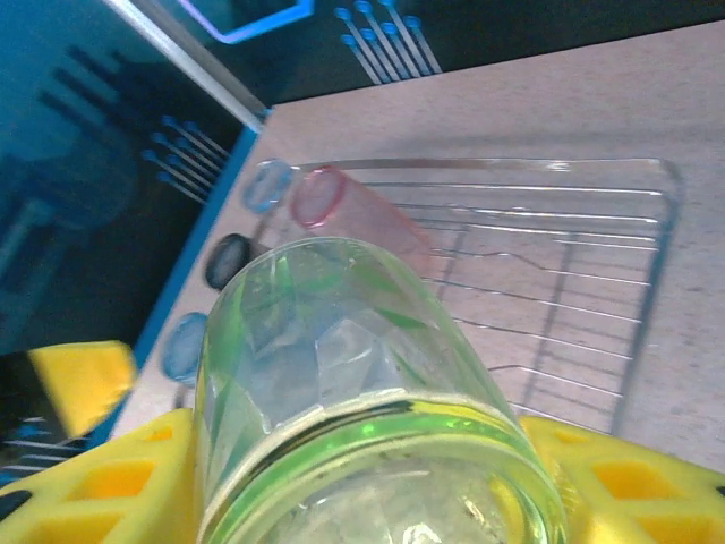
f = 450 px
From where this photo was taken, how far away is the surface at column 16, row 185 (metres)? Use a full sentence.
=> The surface at column 16, row 185 sits 0.637 m from the camera.
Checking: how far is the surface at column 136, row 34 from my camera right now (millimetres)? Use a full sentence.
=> The range from the camera to the surface at column 136, row 34 is 732 mm.
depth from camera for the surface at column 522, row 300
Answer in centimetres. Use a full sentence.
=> The depth of the surface at column 522, row 300 is 41.9 cm.
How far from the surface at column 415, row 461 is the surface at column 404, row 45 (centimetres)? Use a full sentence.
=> Going straight from the surface at column 404, row 45 to the surface at column 415, row 461 covers 64.6 cm.
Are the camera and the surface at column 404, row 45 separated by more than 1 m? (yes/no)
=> no
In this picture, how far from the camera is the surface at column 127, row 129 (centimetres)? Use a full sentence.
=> The depth of the surface at column 127, row 129 is 74.1 cm.
